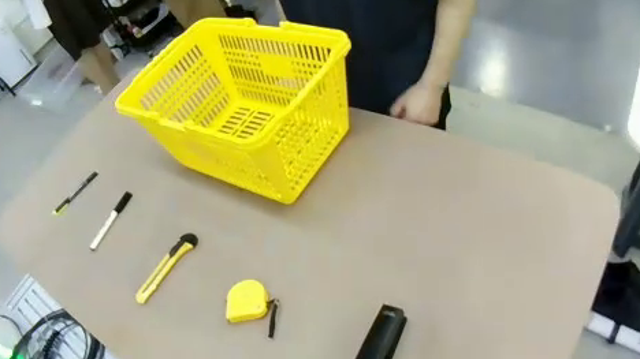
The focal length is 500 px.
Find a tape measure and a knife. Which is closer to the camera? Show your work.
Tape measure: at (249, 302), depth ~ 70.1 cm
Knife: at (166, 268), depth ~ 80.5 cm
Compare the depths: 70.1 < 80.5
Closer: tape measure
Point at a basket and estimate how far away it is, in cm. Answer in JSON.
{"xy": [307, 146], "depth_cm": 74.3}
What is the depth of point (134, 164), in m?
1.004
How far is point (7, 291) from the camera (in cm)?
232.8
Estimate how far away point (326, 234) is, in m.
0.752
